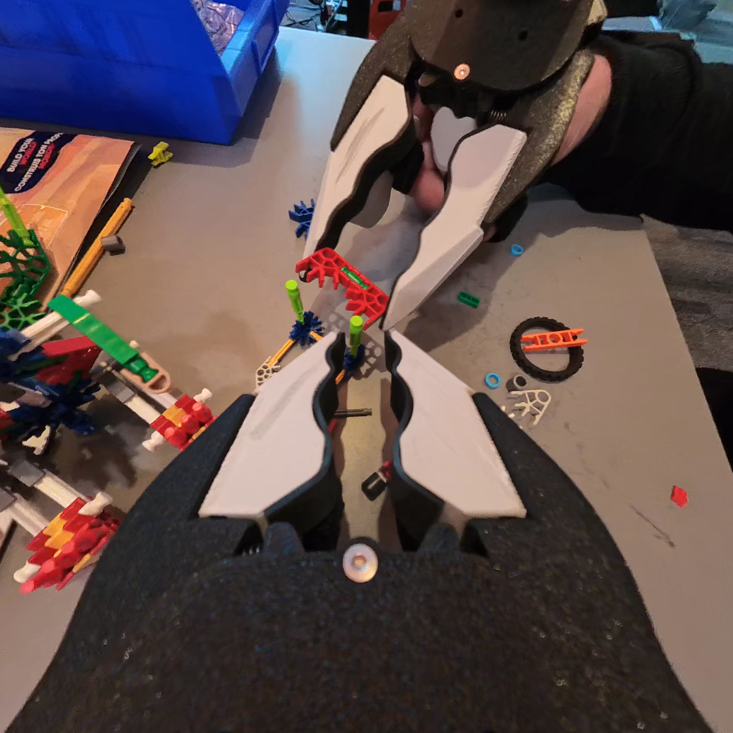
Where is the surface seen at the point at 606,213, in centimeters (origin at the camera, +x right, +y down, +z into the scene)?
(20.2, -12.9, 26.0)

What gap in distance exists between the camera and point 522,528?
6.0cm

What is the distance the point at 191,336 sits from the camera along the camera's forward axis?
0.188 m

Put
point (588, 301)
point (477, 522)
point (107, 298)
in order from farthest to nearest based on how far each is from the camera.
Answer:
point (588, 301), point (107, 298), point (477, 522)

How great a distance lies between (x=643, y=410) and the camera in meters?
0.189

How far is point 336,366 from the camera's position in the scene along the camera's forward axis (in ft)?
0.419

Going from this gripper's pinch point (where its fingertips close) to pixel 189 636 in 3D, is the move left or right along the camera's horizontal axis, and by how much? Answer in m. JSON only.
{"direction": "left", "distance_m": 0.025}

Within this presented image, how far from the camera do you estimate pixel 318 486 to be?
0.226ft

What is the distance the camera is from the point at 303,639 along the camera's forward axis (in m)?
0.043

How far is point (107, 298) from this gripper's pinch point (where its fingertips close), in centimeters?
17.1

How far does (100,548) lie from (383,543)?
0.114 metres

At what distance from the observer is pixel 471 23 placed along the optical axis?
129mm

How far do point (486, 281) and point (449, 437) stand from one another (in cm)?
17.5

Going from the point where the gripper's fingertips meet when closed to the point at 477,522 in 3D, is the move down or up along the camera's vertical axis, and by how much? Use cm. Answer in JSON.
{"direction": "down", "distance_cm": 4.7}

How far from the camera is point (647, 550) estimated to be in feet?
0.516

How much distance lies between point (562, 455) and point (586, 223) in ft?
0.654

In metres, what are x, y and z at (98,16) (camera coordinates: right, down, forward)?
(-0.163, -0.213, 0.187)

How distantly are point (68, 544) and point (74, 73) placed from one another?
1.022 ft

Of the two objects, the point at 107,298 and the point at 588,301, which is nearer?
the point at 107,298

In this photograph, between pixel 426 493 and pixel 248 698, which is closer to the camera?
pixel 248 698

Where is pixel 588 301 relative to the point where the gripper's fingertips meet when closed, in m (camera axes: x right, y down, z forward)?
(0.160, -0.032, 0.070)

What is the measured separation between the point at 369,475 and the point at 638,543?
14.3 cm

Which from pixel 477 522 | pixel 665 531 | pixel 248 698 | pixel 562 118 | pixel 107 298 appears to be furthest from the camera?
pixel 107 298

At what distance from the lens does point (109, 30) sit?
0.193 m

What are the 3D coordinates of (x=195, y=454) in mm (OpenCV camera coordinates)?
(-42, 21, 75)

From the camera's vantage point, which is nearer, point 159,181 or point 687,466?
point 687,466
